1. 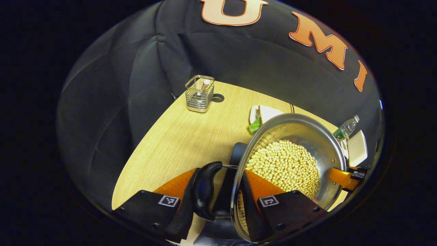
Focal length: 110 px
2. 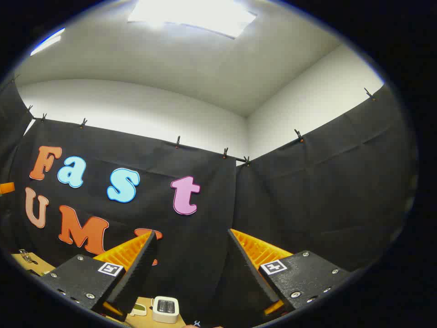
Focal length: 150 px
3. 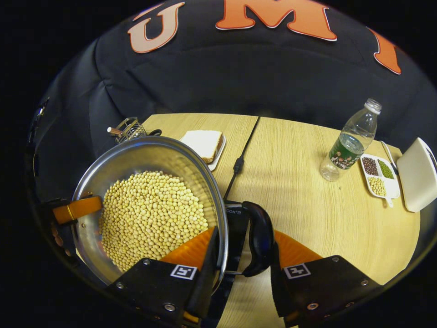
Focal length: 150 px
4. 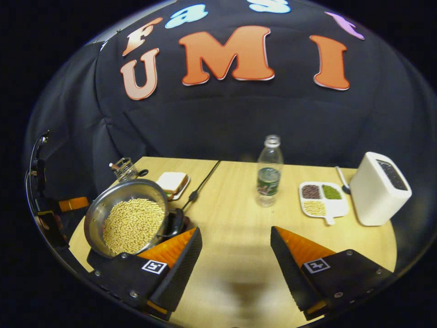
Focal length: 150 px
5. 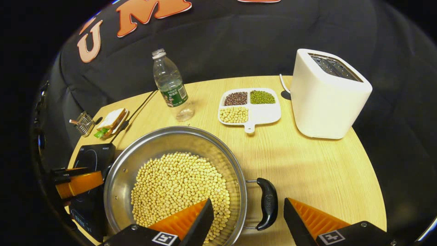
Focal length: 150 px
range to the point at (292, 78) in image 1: 384 millimeters
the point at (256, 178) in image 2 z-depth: 902 millimeters
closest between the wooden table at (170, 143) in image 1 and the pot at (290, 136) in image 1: the pot
